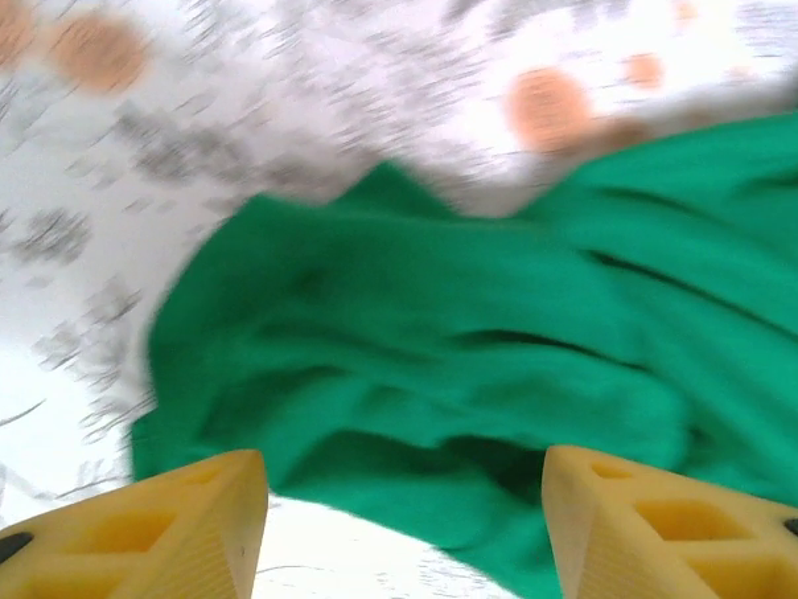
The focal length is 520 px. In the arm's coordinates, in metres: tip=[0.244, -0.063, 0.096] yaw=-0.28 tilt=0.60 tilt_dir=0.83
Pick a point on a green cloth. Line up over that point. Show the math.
Green cloth: at (400, 347)
Going straight down, the gripper lands at: (333, 406)
Gap right in the image: about 0.022 m
Gap up in the image: about 0.019 m
Image right, in the arm's axes = (cos(yaw), sin(yaw)) = (cos(-0.28), sin(-0.28)) = (0.961, -0.276)
Image up, in the arm's axes = (-sin(yaw), cos(yaw)) = (0.276, 0.961)
Move = gap right * image right + gap up * image up = 0.022 * (0.961, -0.276) + 0.019 * (0.276, 0.961) = (0.026, 0.012) m
Target = tip + move = (0.244, -0.063) + (0.026, 0.012) = (0.270, -0.051) m
Length of the move = sqrt(0.026^2 + 0.012^2) = 0.029 m
Already lined up (within 0.02 m)? 0.029 >= 0.02, so no
